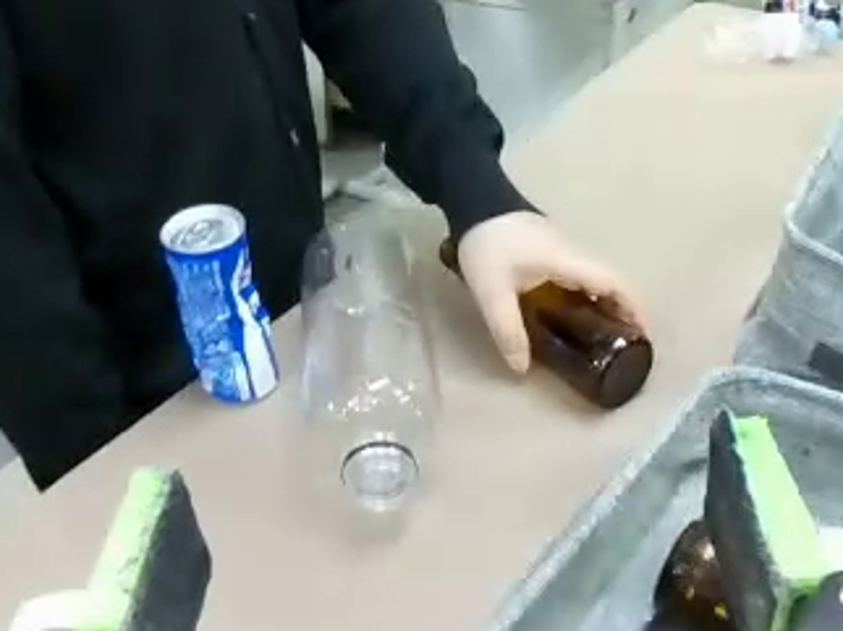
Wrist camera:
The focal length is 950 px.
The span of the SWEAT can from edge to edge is 4.9 centimetres.
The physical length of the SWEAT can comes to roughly 13.2 centimetres.
